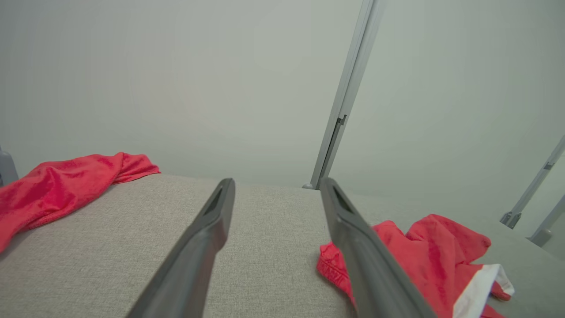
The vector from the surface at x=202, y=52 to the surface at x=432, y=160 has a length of 0.849 meters.
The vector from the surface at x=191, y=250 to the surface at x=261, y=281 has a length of 0.197 meters.
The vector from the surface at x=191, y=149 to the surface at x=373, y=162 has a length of 0.610 meters.
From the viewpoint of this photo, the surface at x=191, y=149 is 0.647 meters away.
